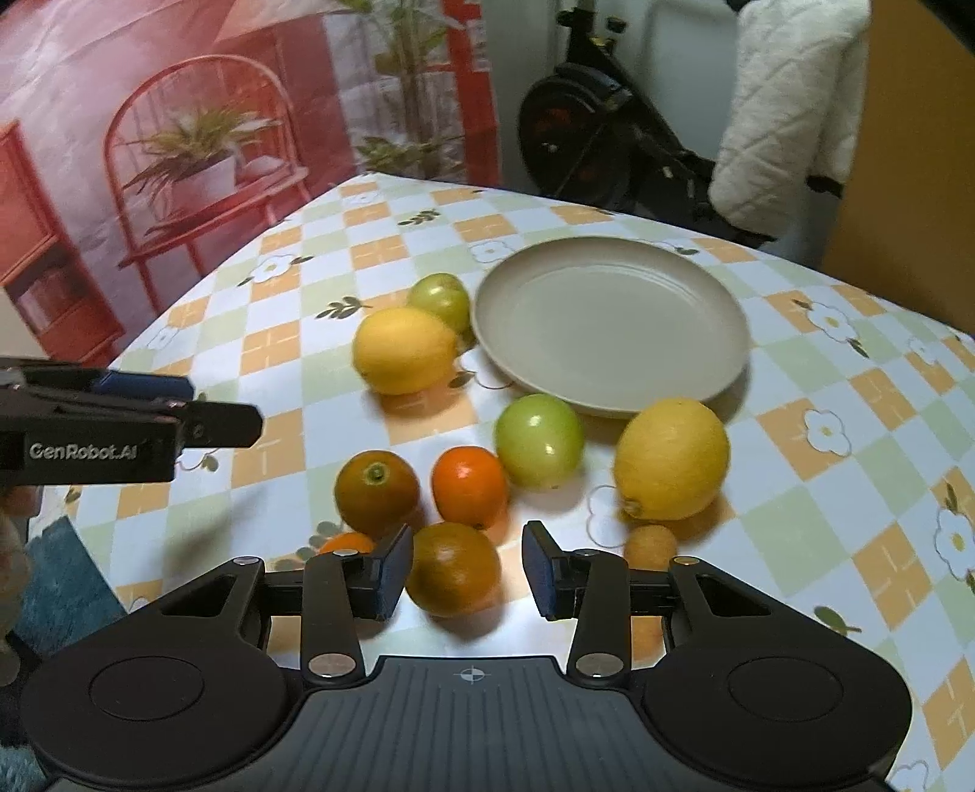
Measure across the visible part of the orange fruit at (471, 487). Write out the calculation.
True size ≈ 3.7 cm
Edges: (431, 487), (507, 487)
Size in the image = 507 - 431 = 76 px
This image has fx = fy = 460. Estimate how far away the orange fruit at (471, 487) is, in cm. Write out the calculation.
Distance = focal length × true size / size in the image = 460 × 3.7 / 76 = 22.4 cm
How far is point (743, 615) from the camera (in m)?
0.070
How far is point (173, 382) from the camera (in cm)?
19.5
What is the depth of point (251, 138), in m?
0.732
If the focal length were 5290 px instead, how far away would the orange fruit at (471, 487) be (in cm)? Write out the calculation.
Distance = focal length × true size / size in the image = 5290 × 3.7 / 76 = 257.5 cm
